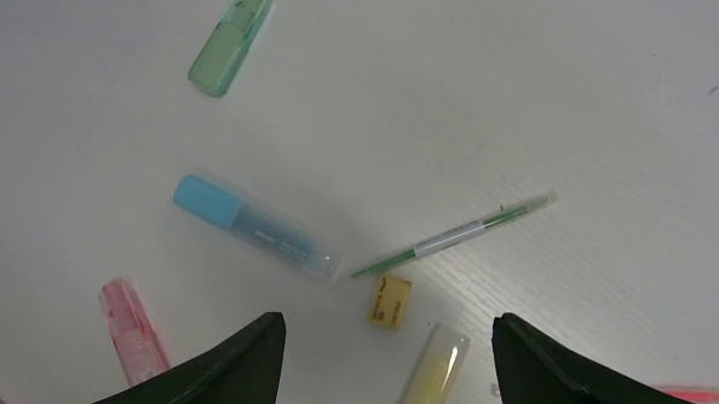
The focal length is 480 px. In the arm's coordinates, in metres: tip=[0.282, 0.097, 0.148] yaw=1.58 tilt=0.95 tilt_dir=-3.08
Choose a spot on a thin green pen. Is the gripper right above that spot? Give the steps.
Thin green pen: pixel (472, 230)
Where the gripper would land: (407, 312)
Gap right in the image ≈ 0.043 m
Gap up in the image ≈ 0.053 m
Image right, in the arm's axes = (cos(yaw), sin(yaw)) = (cos(1.58), sin(1.58)) = (-0.009, 1.000)
Image up, in the arm's axes = (-sin(yaw), cos(yaw)) = (-1.000, -0.009)
Move = gap right × image right + gap up × image up = 0.043 × (-0.009, 1.000) + 0.053 × (-1.000, -0.009) = (-0.053, 0.043) m
Target = tip + move = (0.282, 0.097) + (-0.053, 0.043) = (0.229, 0.140) m
Length of the move = √((-0.053)² + 0.043²) = 0.068 m
Lined up (within 0.02 m)? 0.068 ≥ 0.02, so no
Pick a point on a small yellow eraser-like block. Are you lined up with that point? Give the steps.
Small yellow eraser-like block: pixel (391, 298)
Where the gripper would land: (407, 312)
Gap right in the image ≈ -0.010 m
Gap up in the image ≈ 0.009 m
Image right, in the arm's axes = (cos(yaw), sin(yaw)) = (cos(1.58), sin(1.58)) = (-0.009, 1.000)
Image up, in the arm's axes = (-sin(yaw), cos(yaw)) = (-1.000, -0.009)
Move = gap right × image right + gap up × image up = -0.010 × (-0.009, 1.000) + 0.009 × (-1.000, -0.009) = (-0.009, -0.010) m
Target = tip + move = (0.282, 0.097) + (-0.009, -0.010) = (0.273, 0.087) m
Length of the move = √((-0.009)² + (-0.010)²) = 0.013 m
Lined up (within 0.02 m)? 0.013 < 0.02, so yes
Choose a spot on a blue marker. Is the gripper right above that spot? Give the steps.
Blue marker: pixel (216, 206)
Where the gripper would land: (407, 312)
Gap right in the image ≈ -0.124 m
Gap up in the image ≈ 0.069 m
Image right, in the arm's axes = (cos(yaw), sin(yaw)) = (cos(1.58), sin(1.58)) = (-0.009, 1.000)
Image up, in the arm's axes = (-sin(yaw), cos(yaw)) = (-1.000, -0.009)
Move = gap right × image right + gap up × image up = -0.124 × (-0.009, 1.000) + 0.069 × (-1.000, -0.009) = (-0.068, -0.125) m
Target = tip + move = (0.282, 0.097) + (-0.068, -0.125) = (0.214, -0.028) m
Length of the move = √((-0.068)² + (-0.125)²) = 0.142 m
Lined up (within 0.02 m)? 0.142 ≥ 0.02, so no
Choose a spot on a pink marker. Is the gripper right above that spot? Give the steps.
Pink marker: pixel (138, 348)
Where the gripper would land: (407, 312)
Gap right in the image ≈ -0.179 m
Gap up in the image ≈ -0.024 m
Image right, in the arm's axes = (cos(yaw), sin(yaw)) = (cos(1.58), sin(1.58)) = (-0.009, 1.000)
Image up, in the arm's axes = (-sin(yaw), cos(yaw)) = (-1.000, -0.009)
Move = gap right × image right + gap up × image up = -0.179 × (-0.009, 1.000) + (-0.024) × (-1.000, -0.009) = (0.026, -0.179) m
Target = tip + move = (0.282, 0.097) + (0.026, -0.179) = (0.308, -0.082) m
Length of the move = √(0.026² + (-0.179)²) = 0.181 m
Lined up (within 0.02 m)? 0.181 ≥ 0.02, so no
